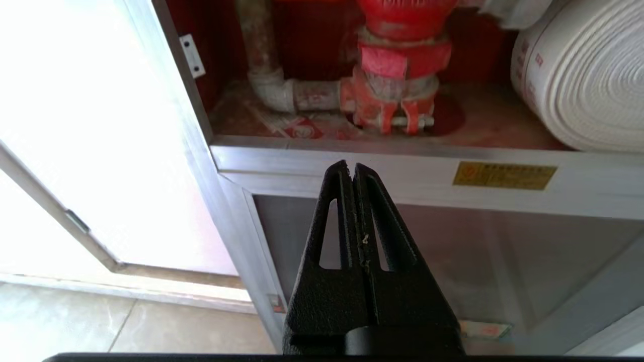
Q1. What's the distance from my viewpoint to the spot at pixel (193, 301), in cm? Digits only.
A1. 117.8

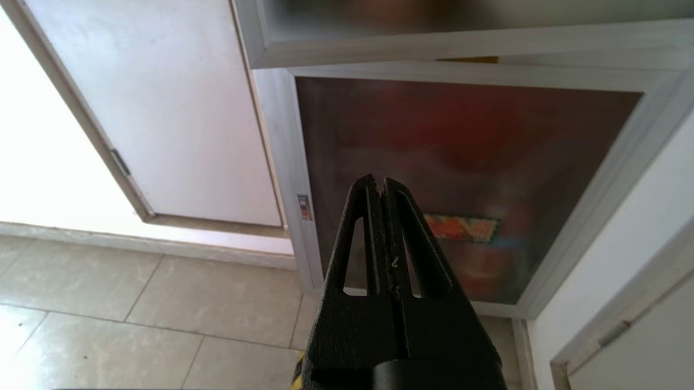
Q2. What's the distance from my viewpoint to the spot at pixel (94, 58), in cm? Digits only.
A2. 91.9

